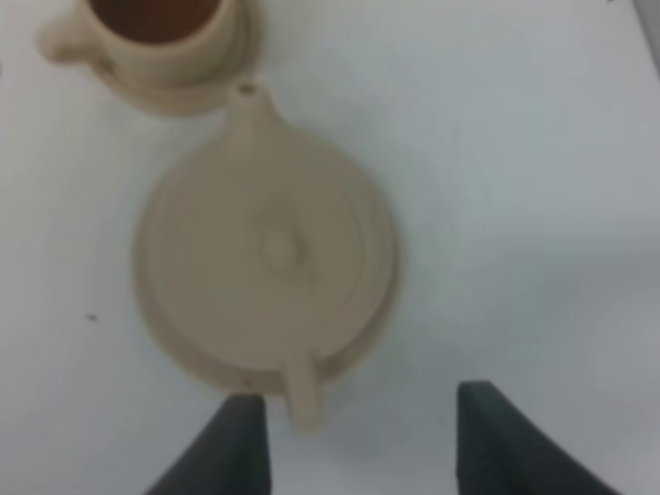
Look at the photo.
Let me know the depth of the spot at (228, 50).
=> Somewhere near 27.0 cm.
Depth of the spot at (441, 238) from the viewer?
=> It's roughly 30.0 cm from the lens.
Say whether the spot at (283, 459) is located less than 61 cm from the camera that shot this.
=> yes
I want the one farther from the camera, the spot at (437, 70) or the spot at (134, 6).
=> I'd go with the spot at (437, 70).
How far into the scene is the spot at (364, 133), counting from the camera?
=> Looks like 29.8 cm.
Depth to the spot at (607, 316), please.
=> Around 31.1 cm.
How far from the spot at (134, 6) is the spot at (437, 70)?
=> Around 13.3 cm.
